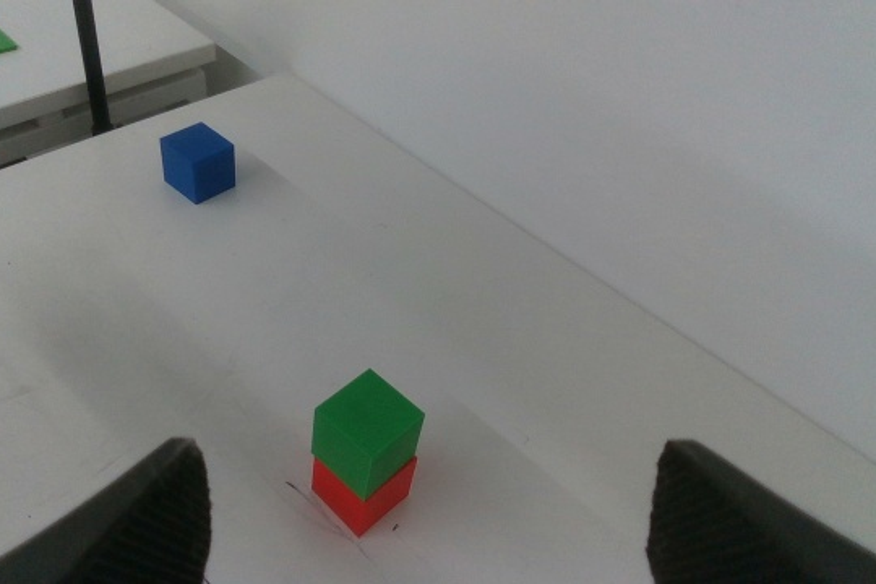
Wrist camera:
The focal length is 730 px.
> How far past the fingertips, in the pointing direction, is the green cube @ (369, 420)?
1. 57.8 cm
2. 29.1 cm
2. 29.1 cm
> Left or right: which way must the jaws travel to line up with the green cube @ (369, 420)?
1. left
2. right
1. left
